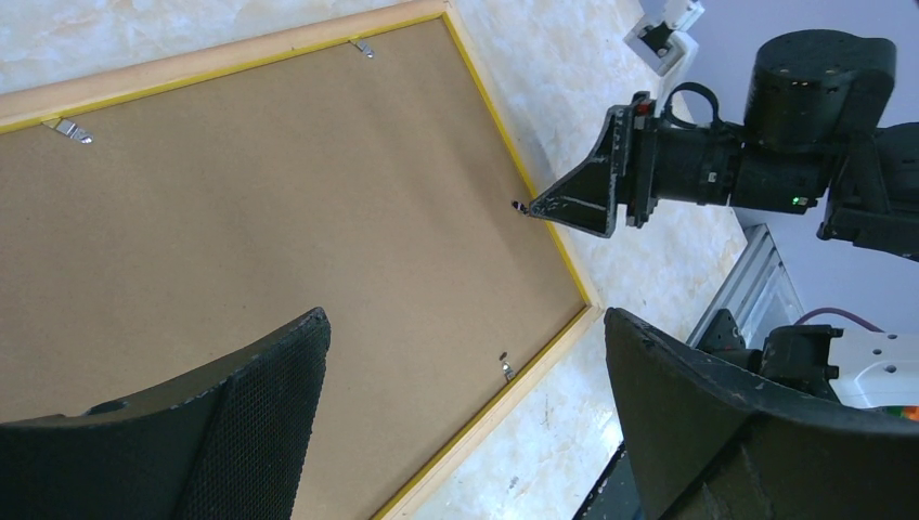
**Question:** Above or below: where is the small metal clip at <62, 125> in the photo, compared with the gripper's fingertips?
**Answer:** Above.

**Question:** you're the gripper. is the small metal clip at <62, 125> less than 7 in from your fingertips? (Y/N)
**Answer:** N.

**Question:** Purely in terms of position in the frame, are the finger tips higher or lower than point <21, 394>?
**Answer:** Higher.

